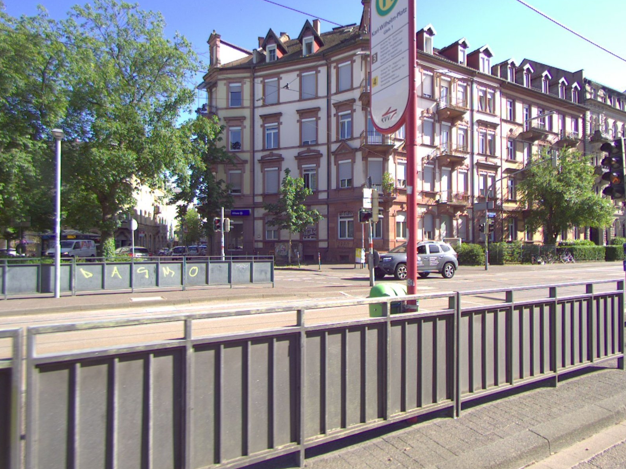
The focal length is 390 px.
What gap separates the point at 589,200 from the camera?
31.5 m

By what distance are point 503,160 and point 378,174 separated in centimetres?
1512

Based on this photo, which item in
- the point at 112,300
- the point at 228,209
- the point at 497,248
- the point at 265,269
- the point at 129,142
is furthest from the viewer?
the point at 228,209

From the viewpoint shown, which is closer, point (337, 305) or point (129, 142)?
point (337, 305)

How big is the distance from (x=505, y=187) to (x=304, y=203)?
1982 centimetres

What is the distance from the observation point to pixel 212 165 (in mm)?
32711

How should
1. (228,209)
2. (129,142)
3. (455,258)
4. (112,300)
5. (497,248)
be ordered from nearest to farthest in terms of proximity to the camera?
(112,300)
(129,142)
(455,258)
(497,248)
(228,209)

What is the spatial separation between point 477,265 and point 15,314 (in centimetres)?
2568

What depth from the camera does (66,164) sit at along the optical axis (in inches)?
628

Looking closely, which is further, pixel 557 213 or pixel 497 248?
pixel 557 213

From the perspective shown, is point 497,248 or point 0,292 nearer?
point 0,292

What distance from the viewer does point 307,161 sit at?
102 ft

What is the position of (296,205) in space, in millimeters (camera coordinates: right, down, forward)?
(-1130, -1884, 26357)

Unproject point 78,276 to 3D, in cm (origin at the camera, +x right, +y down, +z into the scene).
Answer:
(-619, 106, 1005)

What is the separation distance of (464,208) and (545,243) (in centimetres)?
745

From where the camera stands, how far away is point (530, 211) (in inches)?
1382

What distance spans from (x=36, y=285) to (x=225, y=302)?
4.80 meters

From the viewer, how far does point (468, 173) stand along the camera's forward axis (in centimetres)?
3405

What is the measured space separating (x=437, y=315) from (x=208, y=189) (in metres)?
22.9

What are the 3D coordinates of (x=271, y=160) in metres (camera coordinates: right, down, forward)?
(-3.44, -5.89, 32.16)

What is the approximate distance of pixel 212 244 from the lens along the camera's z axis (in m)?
34.4

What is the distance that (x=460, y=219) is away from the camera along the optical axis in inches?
1329

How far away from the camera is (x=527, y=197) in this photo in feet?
114
